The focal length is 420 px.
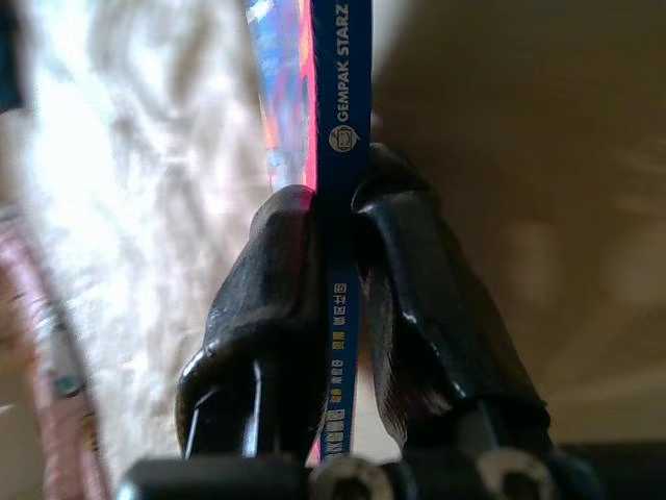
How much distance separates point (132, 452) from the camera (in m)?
0.59

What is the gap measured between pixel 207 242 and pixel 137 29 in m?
0.22

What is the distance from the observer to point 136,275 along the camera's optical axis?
1.547 feet

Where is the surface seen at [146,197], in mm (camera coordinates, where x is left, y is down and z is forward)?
(185, -50, 414)

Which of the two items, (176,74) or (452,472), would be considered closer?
(452,472)

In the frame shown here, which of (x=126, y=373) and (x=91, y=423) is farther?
(x=91, y=423)

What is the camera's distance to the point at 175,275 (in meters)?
0.38

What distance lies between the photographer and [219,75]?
0.875 feet

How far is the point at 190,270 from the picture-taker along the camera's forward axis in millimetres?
356

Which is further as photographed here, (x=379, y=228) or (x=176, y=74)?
(x=176, y=74)

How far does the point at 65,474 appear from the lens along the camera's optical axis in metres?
0.82

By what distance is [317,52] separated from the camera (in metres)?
0.07

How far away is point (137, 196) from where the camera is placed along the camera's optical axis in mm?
431

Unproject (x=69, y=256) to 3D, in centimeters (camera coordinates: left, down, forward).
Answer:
(48.8, 1.8, 76.9)

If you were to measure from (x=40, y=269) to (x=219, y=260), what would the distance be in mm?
895

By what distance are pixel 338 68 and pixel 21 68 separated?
3.294ft

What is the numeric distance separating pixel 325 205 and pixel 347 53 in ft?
0.09

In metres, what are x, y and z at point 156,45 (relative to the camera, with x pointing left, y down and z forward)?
(0.147, -0.172, 0.348)

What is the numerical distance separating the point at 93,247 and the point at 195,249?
357 millimetres

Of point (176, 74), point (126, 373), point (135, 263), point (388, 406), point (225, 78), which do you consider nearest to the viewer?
point (388, 406)

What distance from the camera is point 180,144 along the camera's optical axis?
335mm

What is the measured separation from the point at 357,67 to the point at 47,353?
1003mm

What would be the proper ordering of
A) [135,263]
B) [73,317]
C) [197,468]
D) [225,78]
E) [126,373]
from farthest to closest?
[73,317], [126,373], [135,263], [225,78], [197,468]
